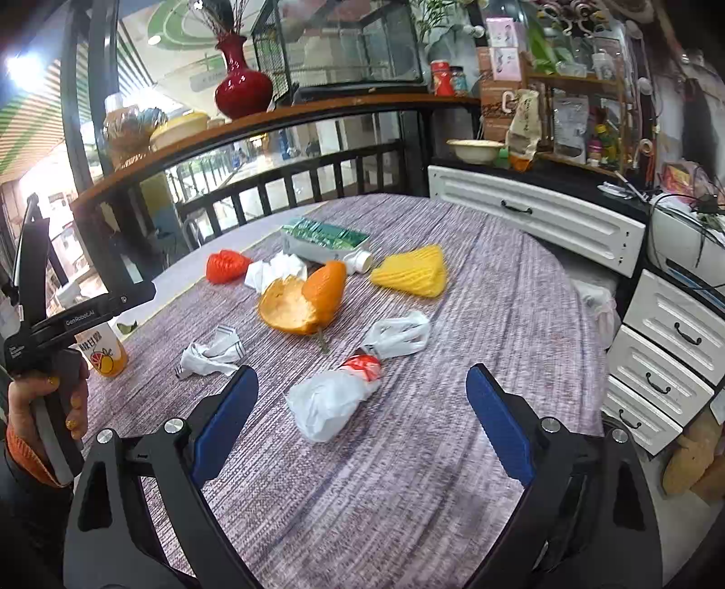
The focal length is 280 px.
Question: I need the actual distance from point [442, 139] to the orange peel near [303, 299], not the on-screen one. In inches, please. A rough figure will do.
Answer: approx. 56 inches

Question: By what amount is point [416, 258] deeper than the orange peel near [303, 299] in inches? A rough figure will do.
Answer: approx. 3 inches

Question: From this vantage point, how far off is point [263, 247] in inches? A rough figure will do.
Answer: approx. 21 inches

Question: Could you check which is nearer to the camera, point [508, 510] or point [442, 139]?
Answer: point [508, 510]

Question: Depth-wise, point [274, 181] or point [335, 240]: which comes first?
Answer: point [335, 240]

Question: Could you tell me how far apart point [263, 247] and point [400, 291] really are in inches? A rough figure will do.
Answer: approx. 13 inches

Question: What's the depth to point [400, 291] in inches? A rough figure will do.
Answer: approx. 13 inches

